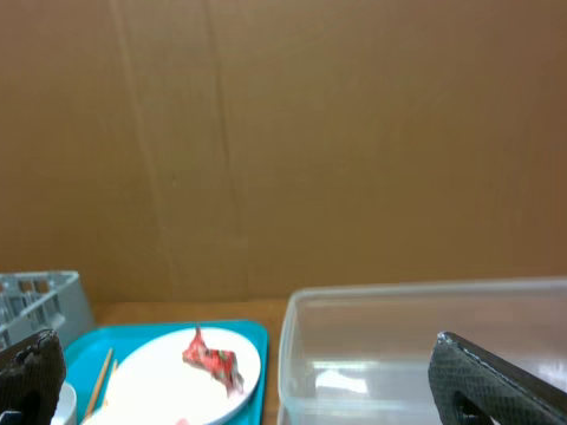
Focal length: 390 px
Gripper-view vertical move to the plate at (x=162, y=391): down
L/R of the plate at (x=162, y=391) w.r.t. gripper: left
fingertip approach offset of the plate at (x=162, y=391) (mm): 262
